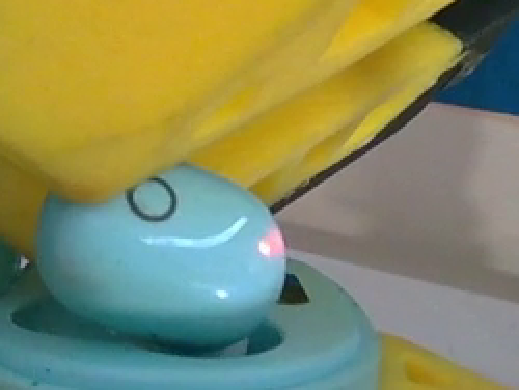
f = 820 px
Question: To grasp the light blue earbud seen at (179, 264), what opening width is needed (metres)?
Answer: 0.014 m

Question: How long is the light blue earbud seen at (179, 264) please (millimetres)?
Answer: 20 mm

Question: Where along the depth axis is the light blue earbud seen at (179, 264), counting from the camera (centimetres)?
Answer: 6.3 cm

